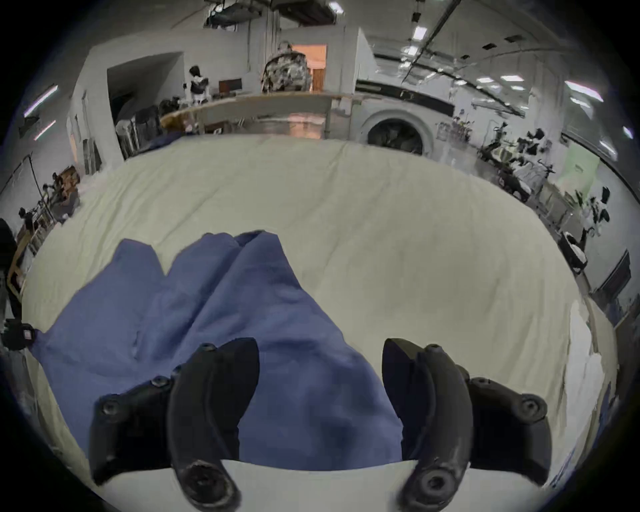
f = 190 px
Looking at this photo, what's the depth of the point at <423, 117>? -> about 29.7 in
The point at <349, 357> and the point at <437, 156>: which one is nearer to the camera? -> the point at <349, 357>
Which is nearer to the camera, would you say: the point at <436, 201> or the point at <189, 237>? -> the point at <189, 237>
